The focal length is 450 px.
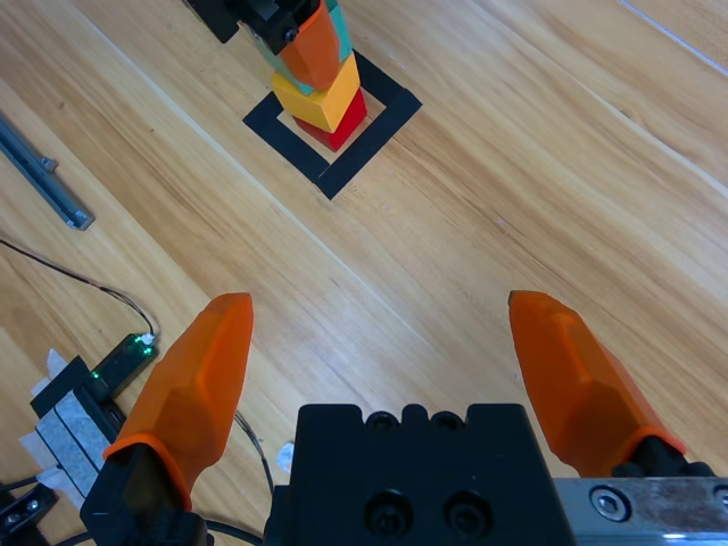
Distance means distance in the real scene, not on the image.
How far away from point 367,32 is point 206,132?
153 mm

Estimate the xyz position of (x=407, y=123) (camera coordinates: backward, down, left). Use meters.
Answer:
(-0.340, -0.122, -0.034)

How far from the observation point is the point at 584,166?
31.9 cm

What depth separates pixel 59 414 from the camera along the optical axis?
1.082ft

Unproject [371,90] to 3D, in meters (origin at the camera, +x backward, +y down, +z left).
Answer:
(-0.348, -0.150, -0.006)

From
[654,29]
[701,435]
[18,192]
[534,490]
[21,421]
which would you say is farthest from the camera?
[18,192]

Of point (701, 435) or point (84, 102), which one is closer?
point (701, 435)

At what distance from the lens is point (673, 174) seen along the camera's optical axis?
0.310 m

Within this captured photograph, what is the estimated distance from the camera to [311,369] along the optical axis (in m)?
0.328

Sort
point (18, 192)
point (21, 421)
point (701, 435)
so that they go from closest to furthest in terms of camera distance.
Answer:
1. point (701, 435)
2. point (21, 421)
3. point (18, 192)

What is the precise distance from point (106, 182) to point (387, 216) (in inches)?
9.36

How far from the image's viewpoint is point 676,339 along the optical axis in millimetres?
298

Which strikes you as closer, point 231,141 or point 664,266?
point 664,266

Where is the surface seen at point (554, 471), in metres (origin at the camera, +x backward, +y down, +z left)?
(-0.284, 0.122, -0.123)

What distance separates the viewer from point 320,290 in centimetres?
33.4

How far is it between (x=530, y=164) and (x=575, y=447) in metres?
0.260

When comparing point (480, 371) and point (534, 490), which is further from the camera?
point (480, 371)

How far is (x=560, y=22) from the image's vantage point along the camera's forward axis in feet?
1.094

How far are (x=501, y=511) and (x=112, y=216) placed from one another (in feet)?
1.266

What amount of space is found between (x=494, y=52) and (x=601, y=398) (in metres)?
0.315

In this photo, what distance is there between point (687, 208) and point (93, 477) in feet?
1.518

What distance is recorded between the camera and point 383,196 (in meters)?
0.336

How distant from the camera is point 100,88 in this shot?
381 millimetres
